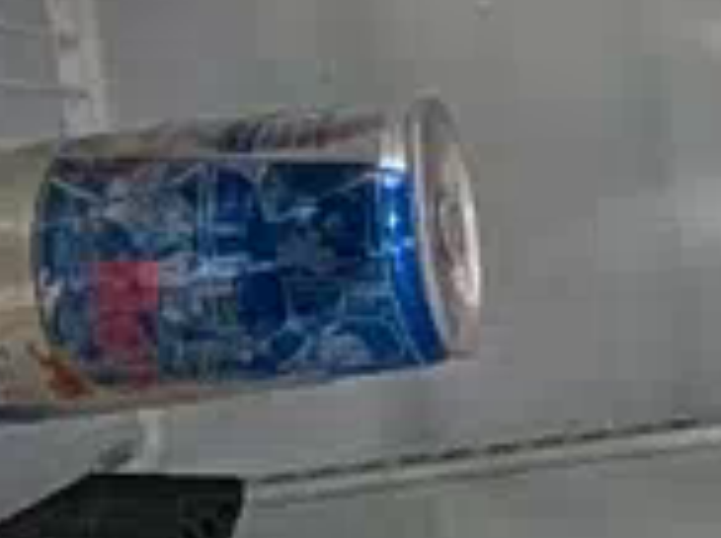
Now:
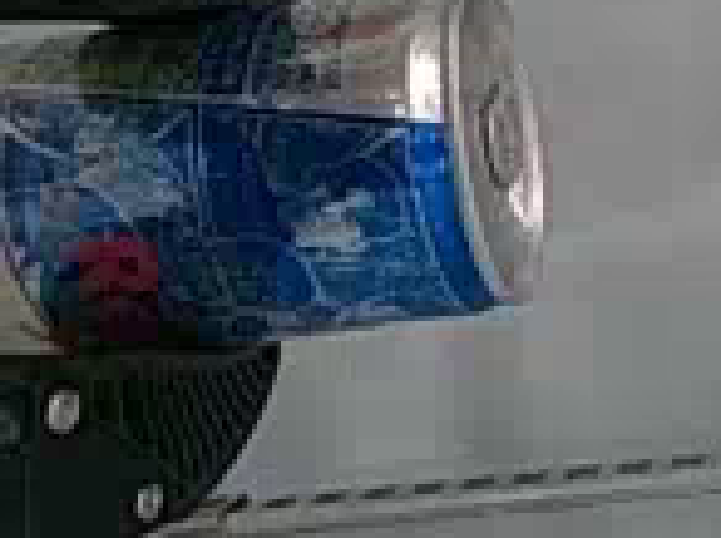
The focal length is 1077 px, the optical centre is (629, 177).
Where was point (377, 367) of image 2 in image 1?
hidden
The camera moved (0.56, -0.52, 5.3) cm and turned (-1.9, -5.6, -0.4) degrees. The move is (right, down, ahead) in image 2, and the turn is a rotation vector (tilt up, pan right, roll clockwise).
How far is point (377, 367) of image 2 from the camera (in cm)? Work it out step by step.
Same point in image 1: hidden, so can't triangulate
Estimated depth ≈ 31.6 cm
